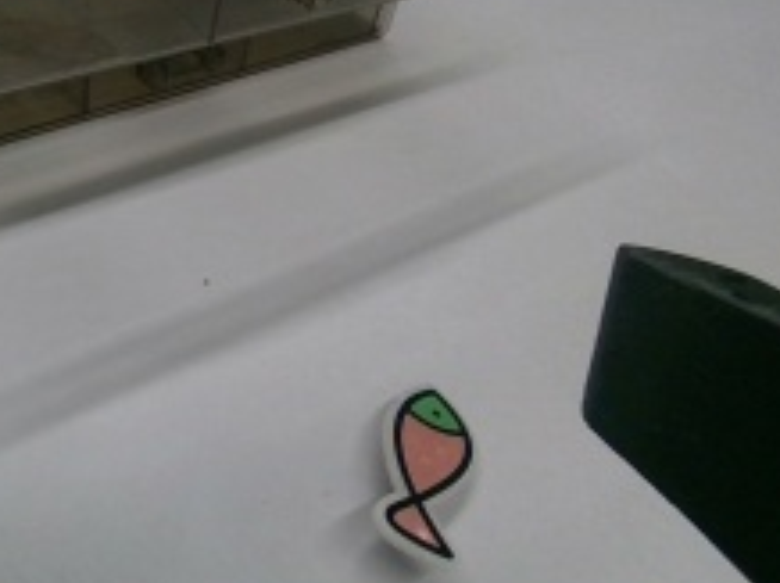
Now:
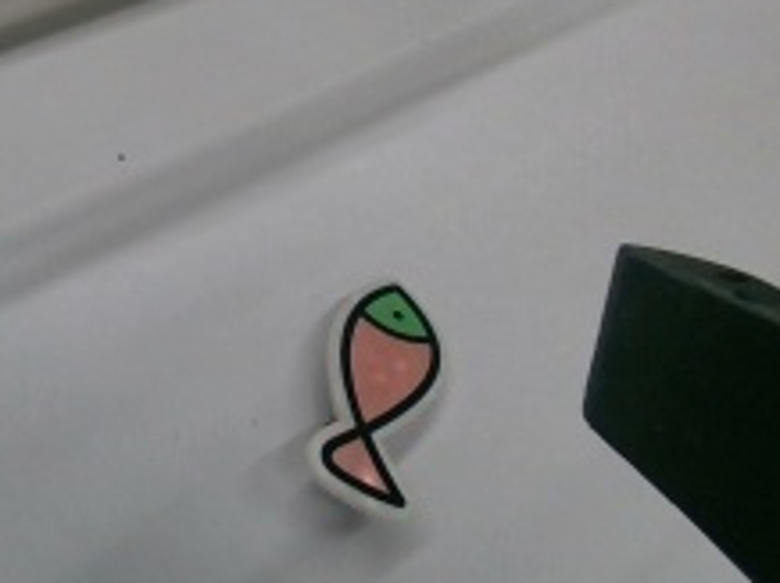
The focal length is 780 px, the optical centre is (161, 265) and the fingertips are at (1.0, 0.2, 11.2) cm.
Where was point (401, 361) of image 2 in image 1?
[441, 448]
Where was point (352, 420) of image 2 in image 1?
[407, 491]
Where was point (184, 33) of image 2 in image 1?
[250, 185]
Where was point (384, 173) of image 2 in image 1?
[417, 301]
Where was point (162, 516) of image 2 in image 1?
[257, 564]
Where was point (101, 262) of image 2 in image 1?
[194, 365]
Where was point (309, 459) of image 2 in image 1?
[375, 519]
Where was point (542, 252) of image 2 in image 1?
[548, 367]
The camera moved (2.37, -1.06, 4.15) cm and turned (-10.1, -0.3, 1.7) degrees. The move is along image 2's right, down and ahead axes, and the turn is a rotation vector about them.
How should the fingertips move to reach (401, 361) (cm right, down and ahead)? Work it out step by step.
Same point in image 1: (441, 448)
Lens distortion: small
Without the rotation = (441, 448) rotated by (10.1, 0.3, -1.7) degrees = (442, 299)
Shift in y = 299 − 361 = -62 px
Pixels from centre = 299 − 265 = 34 px
Depth = (focal length × move down − pixels from centre × move ahead) ÷ shift = (780 × (-1.06) − 34 × 4.15) ÷ (-62) = (-826.8 − 141.1) ÷ (-62) = -967.9 ÷ (-62) = 15.6 cm
Right of the camera = (x − centre x) × depth ÷ focal length = (401 − 161) × 15.6 ÷ 780 = 4.8 cm
Down from the camera = (y − centre y) × depth ÷ focal length = (361 − 265) × 15.6 ÷ 780 = 1.9 cm
From the fingertips = (right, down, depth) − fingertips = (4.8, 1.9, 15.6) − (1.0, 0.2, 11.2) = (3.8, 1.7, 4.4) cm
Would closing now pinch that exact spot? no
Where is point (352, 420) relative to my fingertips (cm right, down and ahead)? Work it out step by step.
Same point in image 1: (407, 491)
Lens distortion: small
Without the rotation = (407, 491) rotated by (10.1, 0.3, -1.7) degrees = (408, 341)
Shift in y = 341 − 420 = -79 px
Pixels from centre = 341 − 265 = 76 px
Depth = (focal length × move down − pixels from centre × move ahead) ÷ shift = (780 × (-1.06) − 76 × 4.15) ÷ (-79) = (-826.8 − 315.4) ÷ (-79) = -1142.2 ÷ (-79) = 14.5 cm
Right of the camera = (x − centre x) × depth ÷ focal length = (352 − 161) × 14.5 ÷ 780 = 3.6 cm
Down from the camera = (y − centre y) × depth ÷ focal length = (420 − 265) × 14.5 ÷ 780 = 2.9 cm
From the fingertips = (right, down, depth) − fingertips = (3.6, 2.9, 14.5) − (1.0, 0.2, 11.2) = (2.6, 2.7, 3.3) cm
Would closing now pinch that exact spot? no
